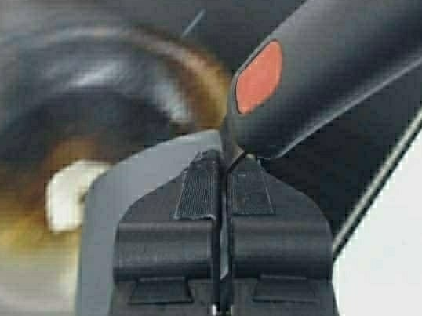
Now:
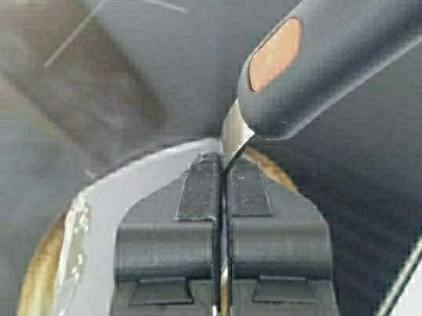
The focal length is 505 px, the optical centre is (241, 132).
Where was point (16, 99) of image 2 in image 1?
out of view
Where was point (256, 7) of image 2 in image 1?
out of view
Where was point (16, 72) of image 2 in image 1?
out of view
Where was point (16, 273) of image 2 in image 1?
out of view
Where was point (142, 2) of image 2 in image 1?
out of view
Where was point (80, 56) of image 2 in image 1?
out of view
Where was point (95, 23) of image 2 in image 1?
out of view
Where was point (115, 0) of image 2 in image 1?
out of view
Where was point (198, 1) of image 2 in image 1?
out of view
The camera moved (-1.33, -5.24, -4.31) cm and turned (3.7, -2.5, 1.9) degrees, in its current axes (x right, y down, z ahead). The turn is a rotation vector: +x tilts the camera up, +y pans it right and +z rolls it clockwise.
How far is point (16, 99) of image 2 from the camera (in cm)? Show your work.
In image 1: out of view, so can't triangulate
Estimated depth ≈ 45.5 cm
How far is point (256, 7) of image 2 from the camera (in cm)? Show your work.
In image 1: out of view, so can't triangulate
Estimated depth ≈ 41.7 cm
